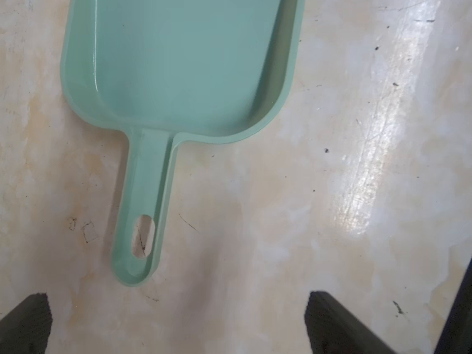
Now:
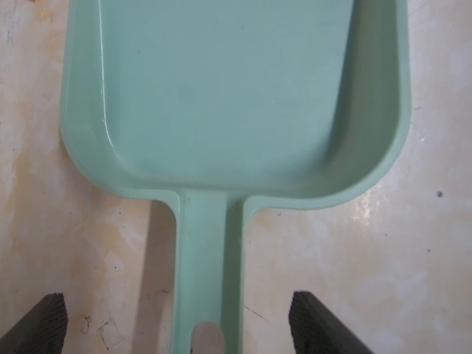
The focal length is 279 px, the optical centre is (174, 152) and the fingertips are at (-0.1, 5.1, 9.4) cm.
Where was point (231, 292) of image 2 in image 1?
[161, 195]
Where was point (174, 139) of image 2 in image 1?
[143, 93]
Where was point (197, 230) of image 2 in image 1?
[146, 155]
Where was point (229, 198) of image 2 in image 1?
[169, 135]
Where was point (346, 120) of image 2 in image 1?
[265, 86]
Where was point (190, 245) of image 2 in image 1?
[140, 165]
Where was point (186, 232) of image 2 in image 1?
[139, 155]
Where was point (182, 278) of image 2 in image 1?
[131, 185]
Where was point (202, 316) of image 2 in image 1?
[143, 211]
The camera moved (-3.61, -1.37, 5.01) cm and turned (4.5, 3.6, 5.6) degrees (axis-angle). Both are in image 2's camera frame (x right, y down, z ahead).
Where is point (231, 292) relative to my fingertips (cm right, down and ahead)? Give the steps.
Match in image 1: (161, 195)
Lens distortion: small
With the camera's turn undone = (161, 195) rotated by (-4.5, -3.6, -5.6) degrees = (148, 220)
Parallax in x = 148 - 231 = -83 px
Pixels from centre = 148 - 174 = -26 px
Depth = (focal length · move right - pixels from centre · move ahead) / parallax = (279 · (-3.61) - (-26) · 5.01) / (-83) = (-1007.19 - (-130.26)) / (-83) = -876.93 / (-83) = 10.6 cm
Right of the camera ≈ 2.2 cm
Down from the camera ≈ 5.0 cm
Offset = (right, down, depth) - fingertips = (2.2, 5.0, 10.6) - (-0.1, 5.1, 9.4) = (2.3, -0.1, 1.2) cm
Between the fingers? maybe
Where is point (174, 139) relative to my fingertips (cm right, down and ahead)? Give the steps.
Match in image 1: (143, 93)
Lens distortion: small
With the camera's turn undone = (143, 93) rotated by (-4.5, -3.6, -5.6) degrees = (121, 119)
Parallax in x = 121 - 174 = -53 px
Pixels from centre = 121 - 174 = -53 px
Depth = (focal length · move right - pixels from centre · move ahead) / parallax = (279 · (-3.61) - (-53) · 5.01) / (-53) = (-1007.19 - (-265.53)) / (-53) = -741.66 / (-53) = 14.0 cm
Right of the camera = (x - centre x) · depth / focal length = (174 - 174) · 14.0 / 279 = 0.0 cm
Down from the camera = (y - centre y) · depth / focal length = (139 - 152) · 14.0 / 279 = -0.7 cm
Offset = (right, down, depth) - fingertips = (0.0, -0.7, 14.0) - (-0.1, 5.1, 9.4) = (0.1, -5.8, 4.6) cm
Between the fingers? no
